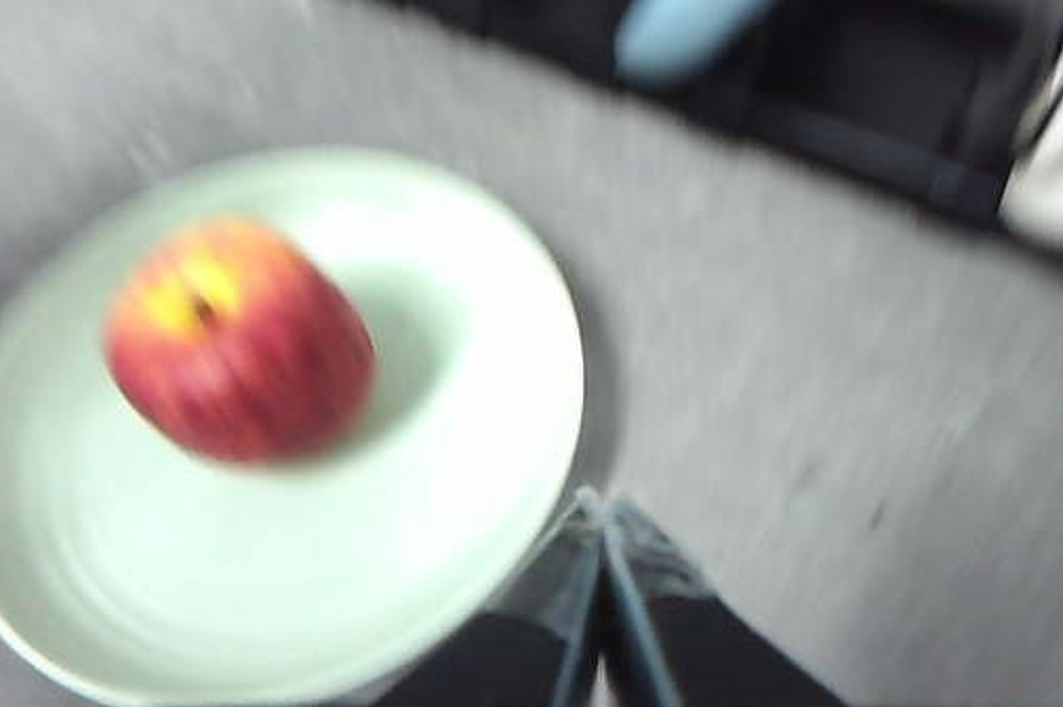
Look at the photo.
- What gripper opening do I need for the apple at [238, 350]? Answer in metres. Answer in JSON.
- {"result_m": 0.08}
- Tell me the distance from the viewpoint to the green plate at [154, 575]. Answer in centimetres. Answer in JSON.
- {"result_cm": 29}
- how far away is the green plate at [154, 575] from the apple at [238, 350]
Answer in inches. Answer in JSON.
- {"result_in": 3}
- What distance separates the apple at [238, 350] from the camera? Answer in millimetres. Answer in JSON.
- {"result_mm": 257}
